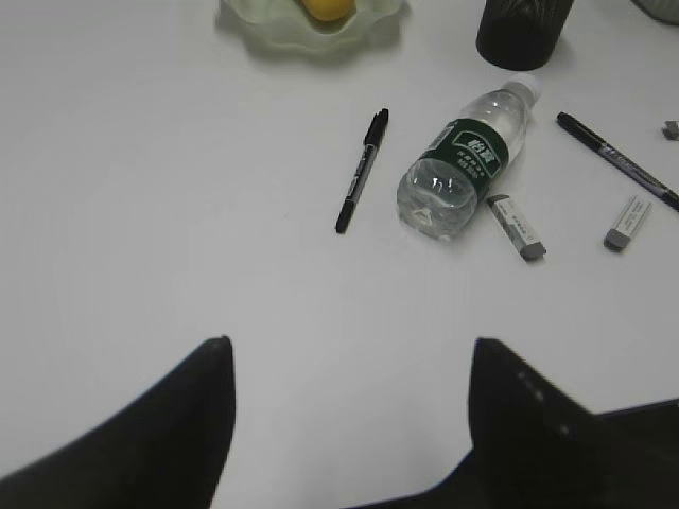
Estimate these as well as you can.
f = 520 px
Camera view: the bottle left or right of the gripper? right
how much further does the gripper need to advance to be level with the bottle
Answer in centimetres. ~27.2 centimetres
